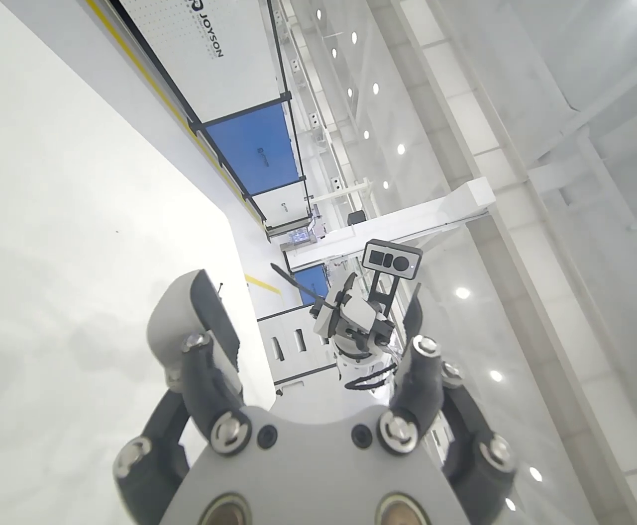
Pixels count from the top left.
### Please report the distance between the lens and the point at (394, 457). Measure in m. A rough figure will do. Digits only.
0.05

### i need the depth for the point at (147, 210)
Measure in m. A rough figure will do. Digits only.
0.36

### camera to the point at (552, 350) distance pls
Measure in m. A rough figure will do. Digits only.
2.61

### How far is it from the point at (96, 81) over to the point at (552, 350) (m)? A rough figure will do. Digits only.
4.66

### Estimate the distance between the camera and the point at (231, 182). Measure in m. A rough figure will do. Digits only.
2.88

